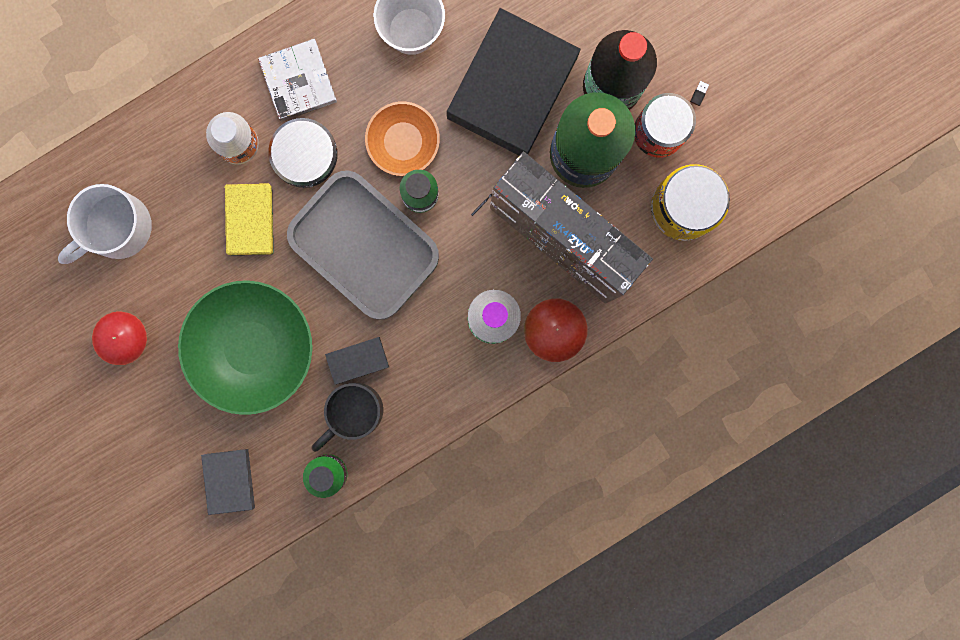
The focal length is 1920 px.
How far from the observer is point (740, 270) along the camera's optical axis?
3185 millimetres

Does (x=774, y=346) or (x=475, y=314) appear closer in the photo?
(x=475, y=314)

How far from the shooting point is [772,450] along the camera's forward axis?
3.11m

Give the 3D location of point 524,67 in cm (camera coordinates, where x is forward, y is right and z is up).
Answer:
(236.9, 5.5, 31.1)

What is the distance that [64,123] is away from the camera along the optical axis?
318.1 centimetres

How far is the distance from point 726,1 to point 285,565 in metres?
1.25

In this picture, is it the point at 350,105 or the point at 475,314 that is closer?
the point at 475,314

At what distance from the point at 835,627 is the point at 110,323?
1.41m

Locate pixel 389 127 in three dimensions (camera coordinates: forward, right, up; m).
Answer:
(2.434, -0.115, 0.244)

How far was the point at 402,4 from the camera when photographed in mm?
2415

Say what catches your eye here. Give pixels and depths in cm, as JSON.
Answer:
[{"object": "bottle", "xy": [591, 139], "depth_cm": 216.0}, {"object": "can", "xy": [664, 125], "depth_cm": 232.0}]

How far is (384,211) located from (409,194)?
0.395 ft

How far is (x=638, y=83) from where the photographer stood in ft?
7.35

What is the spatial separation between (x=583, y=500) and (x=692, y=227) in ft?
3.15

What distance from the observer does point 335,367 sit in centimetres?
239.9

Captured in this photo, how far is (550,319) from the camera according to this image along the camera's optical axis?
236.3 centimetres

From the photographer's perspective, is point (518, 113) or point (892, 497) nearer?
point (892, 497)

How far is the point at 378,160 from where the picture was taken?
241.5 centimetres
